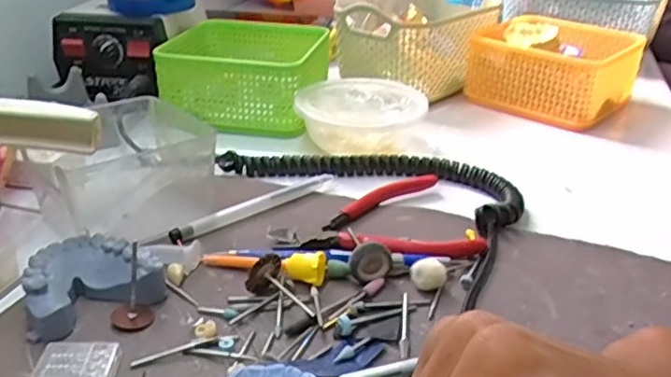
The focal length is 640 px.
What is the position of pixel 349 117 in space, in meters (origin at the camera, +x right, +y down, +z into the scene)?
(0.011, -0.055, 0.491)

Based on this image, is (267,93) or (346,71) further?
(346,71)

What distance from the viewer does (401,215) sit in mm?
429

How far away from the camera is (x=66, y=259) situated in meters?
0.344

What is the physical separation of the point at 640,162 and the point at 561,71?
0.341 ft

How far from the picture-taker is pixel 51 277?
326 mm

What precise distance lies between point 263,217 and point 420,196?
0.365 ft

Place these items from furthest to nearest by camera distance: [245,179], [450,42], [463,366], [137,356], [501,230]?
[450,42] > [245,179] > [501,230] > [137,356] > [463,366]

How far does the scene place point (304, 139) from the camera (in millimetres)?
531

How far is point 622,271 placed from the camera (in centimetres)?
37.6

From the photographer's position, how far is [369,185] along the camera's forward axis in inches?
18.56

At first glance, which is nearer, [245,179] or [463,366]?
[463,366]

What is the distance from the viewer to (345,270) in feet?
1.177

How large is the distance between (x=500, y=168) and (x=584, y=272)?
0.289 m

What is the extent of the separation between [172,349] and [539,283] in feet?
0.668

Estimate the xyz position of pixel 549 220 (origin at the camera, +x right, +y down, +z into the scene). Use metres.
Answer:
(0.221, 0.033, 0.664)

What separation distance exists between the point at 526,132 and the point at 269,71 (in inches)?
9.84

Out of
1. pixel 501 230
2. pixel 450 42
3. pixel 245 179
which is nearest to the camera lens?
pixel 501 230

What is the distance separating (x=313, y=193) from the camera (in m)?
0.452

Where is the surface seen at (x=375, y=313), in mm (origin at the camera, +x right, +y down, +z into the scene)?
(21, 65, 335)

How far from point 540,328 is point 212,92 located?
1.072 feet

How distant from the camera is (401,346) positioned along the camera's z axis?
0.312m

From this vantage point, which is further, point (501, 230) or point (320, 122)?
point (320, 122)
